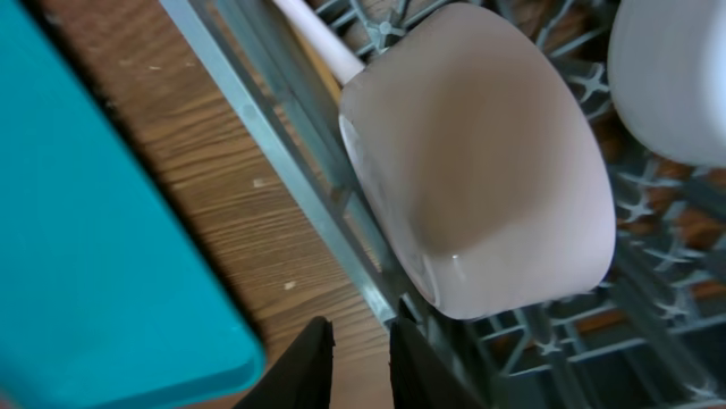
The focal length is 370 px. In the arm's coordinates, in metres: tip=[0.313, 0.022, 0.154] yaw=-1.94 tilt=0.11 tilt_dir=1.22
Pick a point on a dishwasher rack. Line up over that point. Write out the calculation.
Dishwasher rack: at (284, 159)
Going straight down, the gripper lands at: (389, 153)
Offset right in the image ≈ -0.037 m
Offset up in the image ≈ 0.027 m
Image right, in the arm's axes = (cos(yaw), sin(yaw)) = (cos(-1.94), sin(-1.94)) = (-0.361, -0.933)
Image up, in the arm's axes = (-sin(yaw), cos(yaw)) = (0.933, -0.361)
Move = offset right · image right + offset up · image up = -0.037 · (-0.361, -0.933) + 0.027 · (0.933, -0.361) = (0.039, 0.025) m
Target = tip + move = (0.313, 0.022) + (0.039, 0.025) = (0.352, 0.047) m
Distance to move = √(0.039² + 0.025²) = 0.046 m
Lined up to begin with (within 0.02 m)? 0.046 ≥ 0.02, so no
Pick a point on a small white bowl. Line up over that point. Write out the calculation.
Small white bowl: at (488, 216)
Going straight down, the gripper lands at: (389, 153)
Offset right in the image ≈ 0.035 m
Offset up in the image ≈ 0.021 m, ignoring height (the point only appears below the landing spot because of the viewpoint)
Image right, in the arm's axes = (cos(yaw), sin(yaw)) = (cos(-1.94), sin(-1.94)) = (-0.361, -0.933)
Image up, in the arm's axes = (-sin(yaw), cos(yaw)) = (0.933, -0.361)
Move = offset right · image right + offset up · image up = 0.035 · (-0.361, -0.933) + 0.021 · (0.933, -0.361) = (0.007, -0.040) m
Target = tip + move = (0.313, 0.022) + (0.007, -0.040) = (0.320, -0.018) m
Distance to move = √(0.007² + (-0.040)²) = 0.041 m
Lined up to begin with (within 0.02 m)? 0.041 ≥ 0.02, so no
